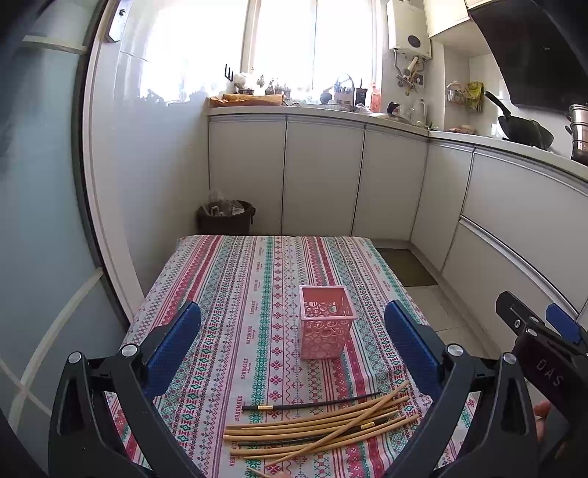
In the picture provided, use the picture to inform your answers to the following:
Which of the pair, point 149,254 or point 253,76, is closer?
point 149,254

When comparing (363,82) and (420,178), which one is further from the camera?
(363,82)

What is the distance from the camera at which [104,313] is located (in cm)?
27.9

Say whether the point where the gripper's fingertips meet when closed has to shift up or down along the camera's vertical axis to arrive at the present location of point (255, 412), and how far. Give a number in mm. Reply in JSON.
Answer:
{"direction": "down", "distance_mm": 197}

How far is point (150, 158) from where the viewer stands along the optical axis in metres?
0.56

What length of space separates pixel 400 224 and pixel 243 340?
1.21m

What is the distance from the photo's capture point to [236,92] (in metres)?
1.40

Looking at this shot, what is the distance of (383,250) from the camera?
1.33 m

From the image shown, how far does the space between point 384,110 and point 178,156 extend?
1494mm

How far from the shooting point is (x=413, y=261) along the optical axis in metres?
1.23

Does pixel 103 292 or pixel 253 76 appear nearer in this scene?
pixel 103 292

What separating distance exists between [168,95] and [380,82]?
59.84 inches

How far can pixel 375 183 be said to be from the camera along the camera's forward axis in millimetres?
1159

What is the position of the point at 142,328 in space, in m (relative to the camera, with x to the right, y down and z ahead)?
(-0.284, 0.164, 0.334)

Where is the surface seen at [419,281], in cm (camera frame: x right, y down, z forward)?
(67.1, 21.7, 106.1)

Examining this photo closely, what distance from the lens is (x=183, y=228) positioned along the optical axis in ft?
2.84

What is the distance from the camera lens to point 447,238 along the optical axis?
0.94m

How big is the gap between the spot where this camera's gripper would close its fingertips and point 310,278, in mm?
413

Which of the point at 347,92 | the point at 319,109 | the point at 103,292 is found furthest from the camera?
the point at 347,92

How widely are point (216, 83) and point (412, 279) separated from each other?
1.52m

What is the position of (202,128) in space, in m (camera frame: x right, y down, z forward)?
(-0.439, -0.540, 0.935)

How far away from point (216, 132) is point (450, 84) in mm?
1562

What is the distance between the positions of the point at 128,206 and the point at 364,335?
63.1cm

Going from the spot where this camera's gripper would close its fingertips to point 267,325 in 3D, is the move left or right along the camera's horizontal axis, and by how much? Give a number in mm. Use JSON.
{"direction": "left", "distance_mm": 48}

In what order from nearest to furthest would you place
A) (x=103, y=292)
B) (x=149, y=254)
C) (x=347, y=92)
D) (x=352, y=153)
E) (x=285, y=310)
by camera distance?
(x=103, y=292), (x=285, y=310), (x=149, y=254), (x=352, y=153), (x=347, y=92)

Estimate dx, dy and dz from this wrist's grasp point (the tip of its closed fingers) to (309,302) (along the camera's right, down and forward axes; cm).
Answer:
(2.6, 6.4, 22.8)

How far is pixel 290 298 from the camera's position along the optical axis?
467mm
